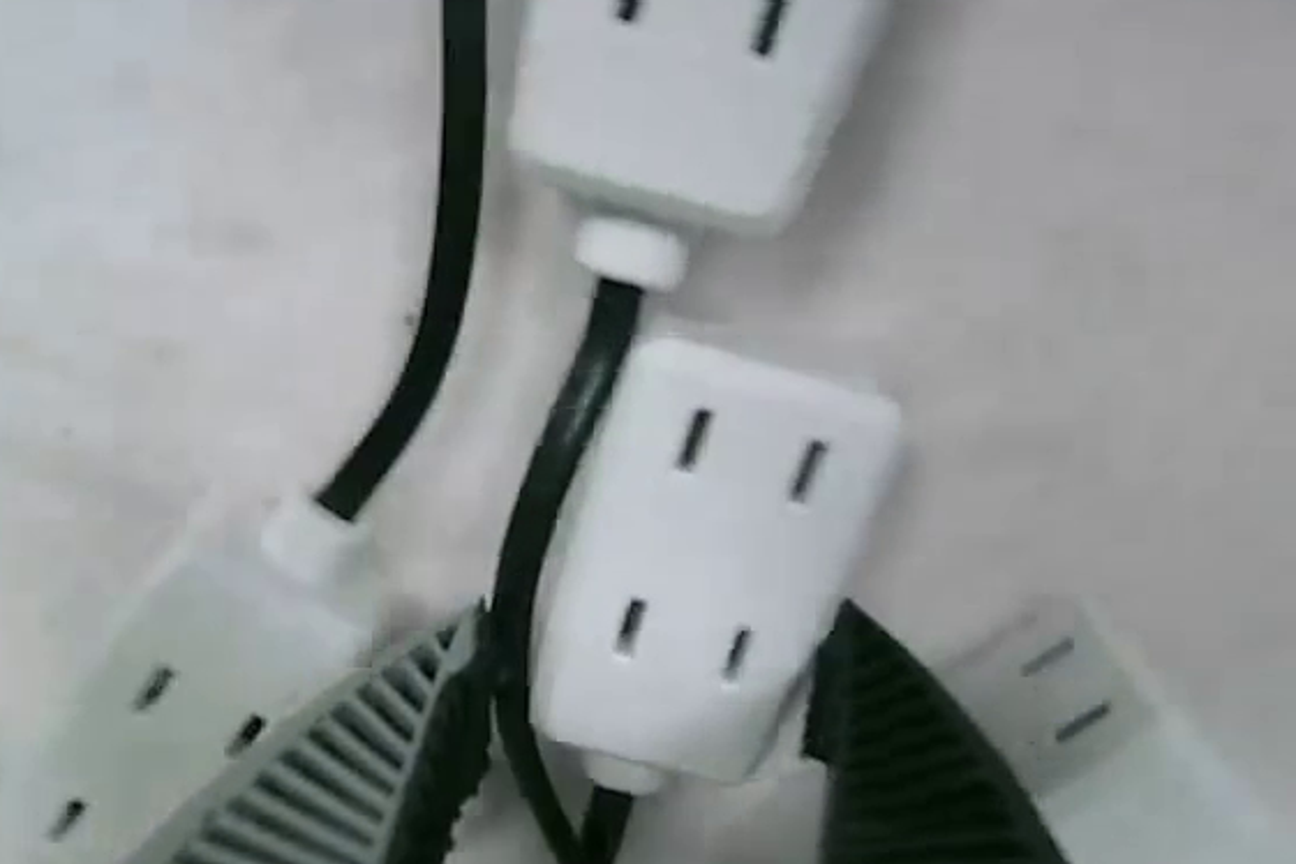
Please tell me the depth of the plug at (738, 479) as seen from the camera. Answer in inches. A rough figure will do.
4 inches or so.
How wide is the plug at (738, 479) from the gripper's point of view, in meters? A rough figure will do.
I'd put it at 0.03 meters.
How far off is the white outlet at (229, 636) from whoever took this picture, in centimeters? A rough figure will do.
Close to 12 centimeters.
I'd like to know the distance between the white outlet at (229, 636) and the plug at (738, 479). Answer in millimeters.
~58 millimeters
